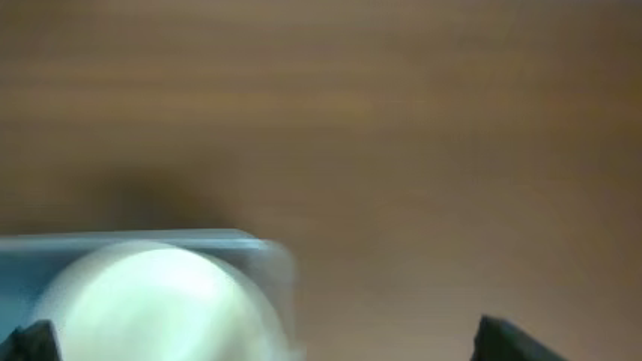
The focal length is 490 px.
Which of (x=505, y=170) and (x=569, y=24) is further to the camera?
(x=569, y=24)

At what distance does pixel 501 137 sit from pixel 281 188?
21.6cm

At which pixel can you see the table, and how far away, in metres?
(499,127), 0.496 metres

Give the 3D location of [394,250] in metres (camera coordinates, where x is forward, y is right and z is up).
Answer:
(0.462, 0.065, -0.064)

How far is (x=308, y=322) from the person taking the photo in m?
0.44

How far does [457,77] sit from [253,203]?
0.24 metres

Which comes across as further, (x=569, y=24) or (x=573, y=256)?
(x=569, y=24)

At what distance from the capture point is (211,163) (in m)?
0.46

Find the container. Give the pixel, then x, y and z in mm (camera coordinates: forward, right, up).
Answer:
[266, 262], at (450, -51, -75)

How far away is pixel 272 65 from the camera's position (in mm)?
490

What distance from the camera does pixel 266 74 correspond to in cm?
48.7

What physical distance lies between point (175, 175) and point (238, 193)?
0.06 m

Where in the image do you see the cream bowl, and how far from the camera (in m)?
(160, 337), 0.411 m

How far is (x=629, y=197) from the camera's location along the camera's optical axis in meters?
0.49

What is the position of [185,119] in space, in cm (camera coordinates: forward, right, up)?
(47.1, -13.5, 6.1)

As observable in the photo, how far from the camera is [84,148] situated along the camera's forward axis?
45.6 cm

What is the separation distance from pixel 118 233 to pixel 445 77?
0.35 metres

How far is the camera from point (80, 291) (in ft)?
1.17

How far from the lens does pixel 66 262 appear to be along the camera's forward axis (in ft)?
1.42

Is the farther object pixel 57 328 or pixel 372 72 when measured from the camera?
pixel 372 72
